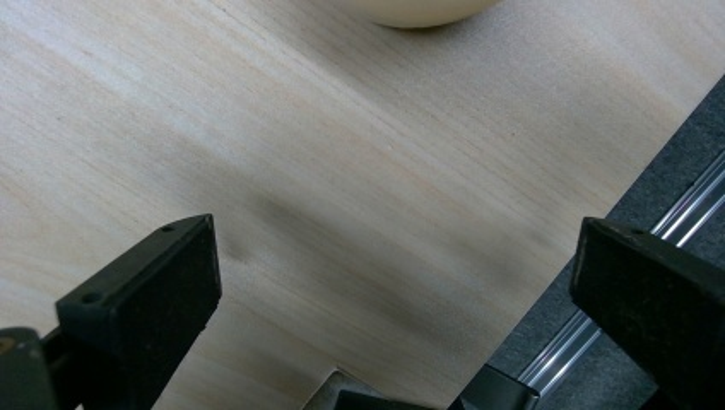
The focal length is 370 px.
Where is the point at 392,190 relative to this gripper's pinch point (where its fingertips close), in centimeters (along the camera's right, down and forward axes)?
(0.1, -1.3, 0.1)

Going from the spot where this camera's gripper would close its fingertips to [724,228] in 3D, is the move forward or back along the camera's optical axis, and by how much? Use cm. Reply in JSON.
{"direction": "forward", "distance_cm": 51.9}

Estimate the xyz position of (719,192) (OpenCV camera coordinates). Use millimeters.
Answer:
(595, -23, 613)

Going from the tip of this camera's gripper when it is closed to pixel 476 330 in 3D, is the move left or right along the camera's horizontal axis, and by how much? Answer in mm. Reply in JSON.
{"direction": "right", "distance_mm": 31}

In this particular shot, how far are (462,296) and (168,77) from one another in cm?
11.2

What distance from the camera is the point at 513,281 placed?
0.409 ft

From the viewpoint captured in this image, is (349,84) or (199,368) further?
(199,368)

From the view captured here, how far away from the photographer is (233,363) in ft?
0.42

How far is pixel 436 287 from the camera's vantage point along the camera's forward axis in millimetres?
124

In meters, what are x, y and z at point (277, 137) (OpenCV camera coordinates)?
(-0.024, -0.020, 0.107)

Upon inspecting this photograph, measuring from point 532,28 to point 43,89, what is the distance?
0.14 m

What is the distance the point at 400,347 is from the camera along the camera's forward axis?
13.1 centimetres

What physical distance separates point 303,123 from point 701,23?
0.11 m

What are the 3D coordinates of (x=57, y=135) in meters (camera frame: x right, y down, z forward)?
(-0.086, -0.020, 0.104)

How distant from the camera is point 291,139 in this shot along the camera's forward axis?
0.11 metres

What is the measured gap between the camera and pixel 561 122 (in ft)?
0.36

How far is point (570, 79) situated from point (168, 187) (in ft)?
0.40

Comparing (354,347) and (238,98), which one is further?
(354,347)

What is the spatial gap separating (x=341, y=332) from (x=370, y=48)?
0.09 meters

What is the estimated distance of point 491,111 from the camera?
108mm

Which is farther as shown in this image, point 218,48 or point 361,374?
point 361,374

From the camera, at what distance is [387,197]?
0.11 m

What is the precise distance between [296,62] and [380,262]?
65mm

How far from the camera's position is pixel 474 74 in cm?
10.5

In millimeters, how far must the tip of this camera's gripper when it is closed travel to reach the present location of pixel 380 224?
6
